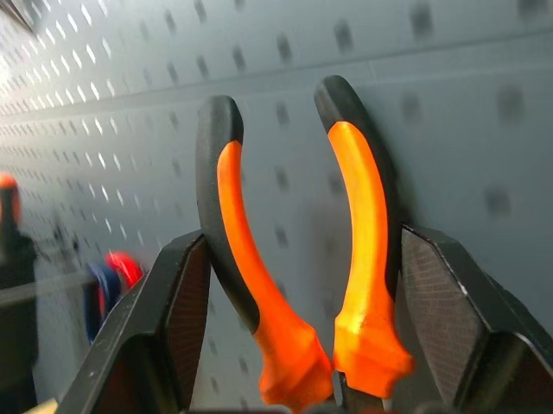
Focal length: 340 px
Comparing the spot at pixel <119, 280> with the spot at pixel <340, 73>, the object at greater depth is the spot at pixel <119, 280>.
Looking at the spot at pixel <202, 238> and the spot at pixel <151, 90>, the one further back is the spot at pixel <151, 90>.
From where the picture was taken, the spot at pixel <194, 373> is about 77 millimeters away.
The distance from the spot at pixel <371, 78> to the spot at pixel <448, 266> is 62 millimeters.
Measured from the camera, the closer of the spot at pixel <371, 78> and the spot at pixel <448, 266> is the spot at pixel <448, 266>.
